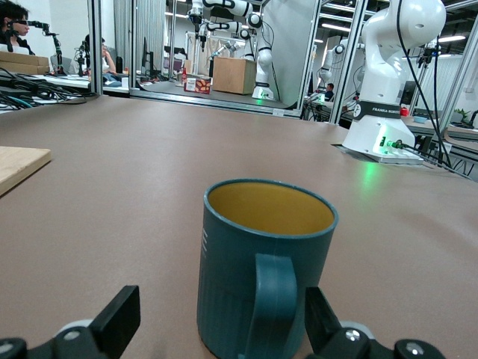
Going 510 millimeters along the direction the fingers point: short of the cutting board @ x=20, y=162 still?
no
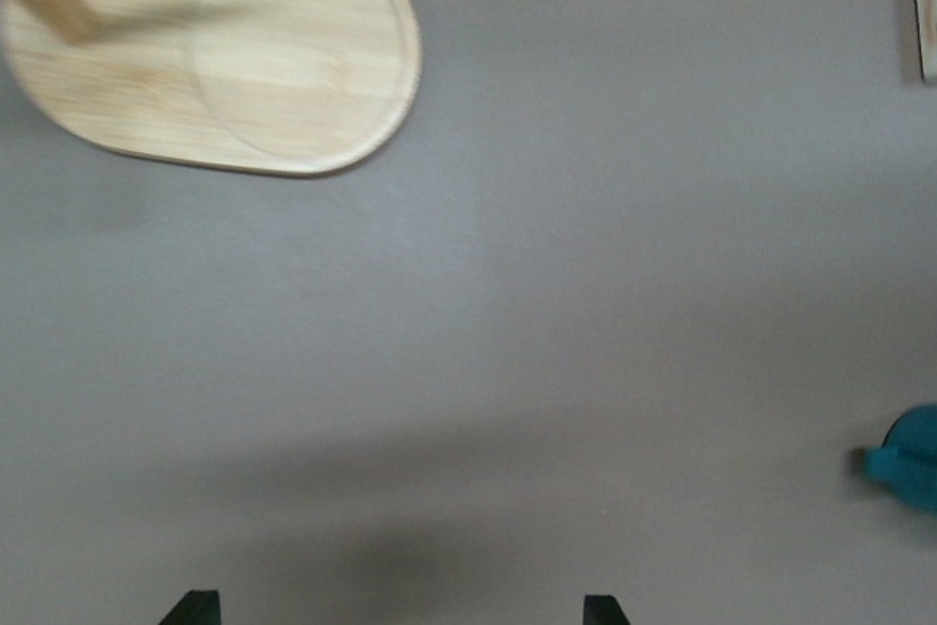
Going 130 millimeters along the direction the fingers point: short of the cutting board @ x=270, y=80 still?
yes
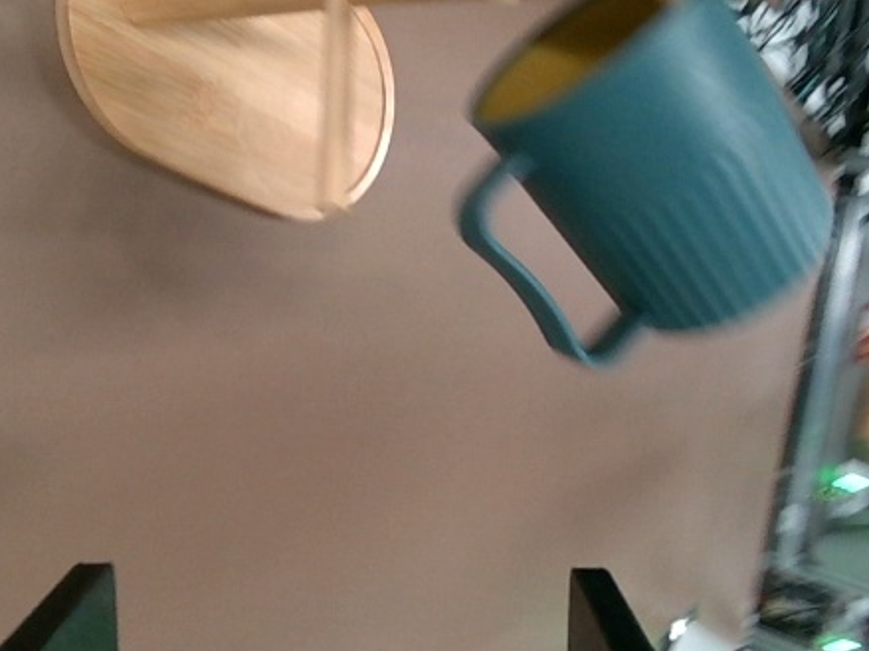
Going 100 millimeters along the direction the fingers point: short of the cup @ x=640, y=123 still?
no
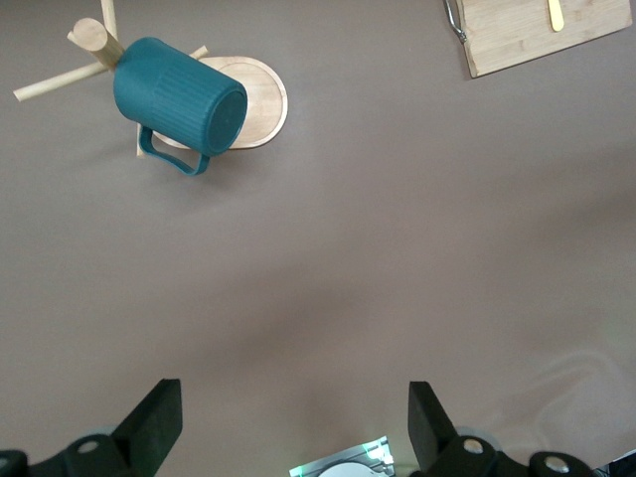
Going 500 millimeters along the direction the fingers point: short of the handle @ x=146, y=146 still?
no
